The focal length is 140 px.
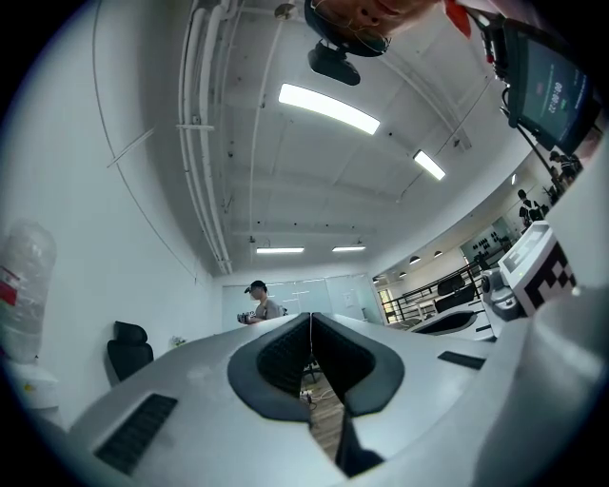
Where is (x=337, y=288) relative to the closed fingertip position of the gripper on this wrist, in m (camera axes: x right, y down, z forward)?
(0.983, 1.463, 4.512)

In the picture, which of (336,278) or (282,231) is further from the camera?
(336,278)

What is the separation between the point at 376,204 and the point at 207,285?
5041mm

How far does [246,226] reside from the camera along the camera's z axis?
12.118 feet

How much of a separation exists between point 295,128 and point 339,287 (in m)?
4.475

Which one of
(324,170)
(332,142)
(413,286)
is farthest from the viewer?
(413,286)

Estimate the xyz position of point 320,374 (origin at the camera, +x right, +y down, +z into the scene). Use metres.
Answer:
(0.233, 2.407, 2.101)

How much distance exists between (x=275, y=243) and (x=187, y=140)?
351.3 cm

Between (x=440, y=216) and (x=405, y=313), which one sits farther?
(x=405, y=313)

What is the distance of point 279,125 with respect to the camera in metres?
1.873

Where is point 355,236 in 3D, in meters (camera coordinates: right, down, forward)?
(1.699, -0.241, 4.972)

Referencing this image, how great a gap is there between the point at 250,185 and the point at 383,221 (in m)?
4.524

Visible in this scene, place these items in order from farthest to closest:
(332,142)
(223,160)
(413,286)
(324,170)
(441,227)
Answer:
1. (413,286)
2. (441,227)
3. (324,170)
4. (332,142)
5. (223,160)

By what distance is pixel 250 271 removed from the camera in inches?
161.53

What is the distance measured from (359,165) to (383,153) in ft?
1.972

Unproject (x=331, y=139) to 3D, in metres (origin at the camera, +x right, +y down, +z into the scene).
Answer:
(0.428, -1.845, 2.223)

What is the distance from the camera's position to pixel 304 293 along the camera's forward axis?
13.948 feet

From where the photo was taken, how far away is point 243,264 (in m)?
4.114

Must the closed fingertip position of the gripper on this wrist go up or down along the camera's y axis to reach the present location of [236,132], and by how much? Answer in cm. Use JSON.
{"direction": "up", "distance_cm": 180.8}

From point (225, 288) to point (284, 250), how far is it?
2021 mm

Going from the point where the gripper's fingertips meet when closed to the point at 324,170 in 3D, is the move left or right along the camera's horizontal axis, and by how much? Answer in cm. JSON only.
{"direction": "right", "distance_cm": 35.6}

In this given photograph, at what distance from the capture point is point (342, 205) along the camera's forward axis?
3838 millimetres

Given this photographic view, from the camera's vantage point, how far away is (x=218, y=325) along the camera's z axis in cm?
299.1

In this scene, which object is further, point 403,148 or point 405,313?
point 405,313

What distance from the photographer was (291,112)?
1726mm

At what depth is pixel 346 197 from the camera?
3486 mm

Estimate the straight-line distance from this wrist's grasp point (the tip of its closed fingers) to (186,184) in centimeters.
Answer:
274.0
